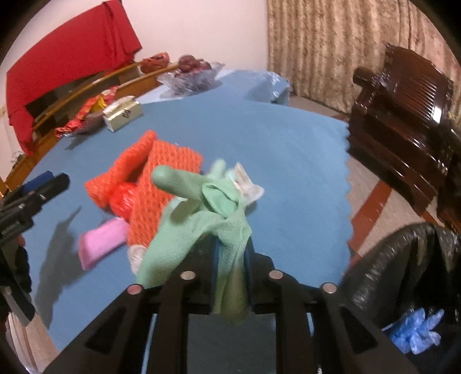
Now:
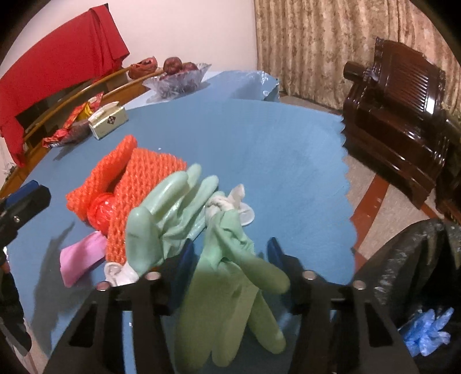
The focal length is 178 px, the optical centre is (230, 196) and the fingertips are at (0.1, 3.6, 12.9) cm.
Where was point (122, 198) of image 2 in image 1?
[145, 187]
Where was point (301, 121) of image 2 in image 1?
[310, 126]
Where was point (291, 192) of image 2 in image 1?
[297, 190]
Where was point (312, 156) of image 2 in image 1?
[318, 159]
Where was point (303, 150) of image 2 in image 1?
[310, 153]
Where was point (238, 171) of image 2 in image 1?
[250, 168]
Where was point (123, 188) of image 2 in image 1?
[146, 178]
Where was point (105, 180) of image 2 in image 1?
[127, 170]
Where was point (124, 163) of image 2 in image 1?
[144, 155]
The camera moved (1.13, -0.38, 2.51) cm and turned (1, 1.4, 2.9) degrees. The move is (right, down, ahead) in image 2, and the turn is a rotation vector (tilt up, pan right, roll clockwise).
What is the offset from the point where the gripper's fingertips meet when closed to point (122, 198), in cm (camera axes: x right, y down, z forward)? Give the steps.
In image 1: (145, 187)
Lens distortion: too large to triangulate
Depth by eye ≈ 15.1 cm
Right of the camera ≈ -10.6 cm
Down from the camera ≈ 0.2 cm
Offset = (right, down, depth) - fingertips = (-10.6, 0.2, 15.1) - (0.1, 3.6, 12.9) = (-10.7, -3.4, 2.2) cm
Between the fingers? no
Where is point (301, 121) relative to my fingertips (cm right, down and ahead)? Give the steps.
In image 1: (310, 126)
Lens distortion: too large to triangulate
Depth by eye ≈ 28.5 cm
Right of the camera ≈ 13.0 cm
Down from the camera ≈ -13.7 cm
Offset = (right, down, depth) - fingertips = (13.0, -13.7, 28.5) - (0.1, 3.6, 12.9) = (12.9, -17.3, 15.6) cm
Between the fingers? no
